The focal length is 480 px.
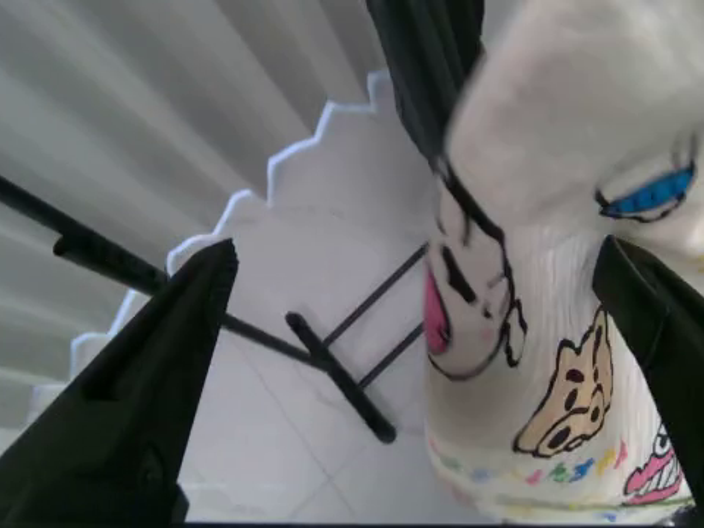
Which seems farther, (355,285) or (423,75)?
(355,285)

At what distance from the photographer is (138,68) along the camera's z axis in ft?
3.418

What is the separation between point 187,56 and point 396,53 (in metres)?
0.830

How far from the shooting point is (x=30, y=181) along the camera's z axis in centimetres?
108.1

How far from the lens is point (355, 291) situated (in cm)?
120.4

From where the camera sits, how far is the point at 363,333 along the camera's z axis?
3.771 ft

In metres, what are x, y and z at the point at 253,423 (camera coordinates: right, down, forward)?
(-0.239, 0.388, 1.163)

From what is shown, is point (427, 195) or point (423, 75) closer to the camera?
point (423, 75)

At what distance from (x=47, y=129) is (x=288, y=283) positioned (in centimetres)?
63.6

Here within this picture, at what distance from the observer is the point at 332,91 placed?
138.5 centimetres

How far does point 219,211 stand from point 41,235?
44.9 cm

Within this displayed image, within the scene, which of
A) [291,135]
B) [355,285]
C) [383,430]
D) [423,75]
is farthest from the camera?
[291,135]

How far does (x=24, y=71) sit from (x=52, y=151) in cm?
18.3

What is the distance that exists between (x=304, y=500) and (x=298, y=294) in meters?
0.495

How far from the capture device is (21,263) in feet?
3.818

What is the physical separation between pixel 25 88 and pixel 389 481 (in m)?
1.087

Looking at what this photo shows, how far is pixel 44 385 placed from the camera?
1.369 meters

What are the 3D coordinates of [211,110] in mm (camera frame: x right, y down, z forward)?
(-351, -385, 1213)

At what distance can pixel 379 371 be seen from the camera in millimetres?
1100

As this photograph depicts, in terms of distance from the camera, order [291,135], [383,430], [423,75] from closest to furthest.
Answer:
[423,75] → [383,430] → [291,135]

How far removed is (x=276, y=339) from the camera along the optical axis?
0.881 meters

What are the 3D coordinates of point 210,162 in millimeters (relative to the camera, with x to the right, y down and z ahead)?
(-381, -275, 1306)
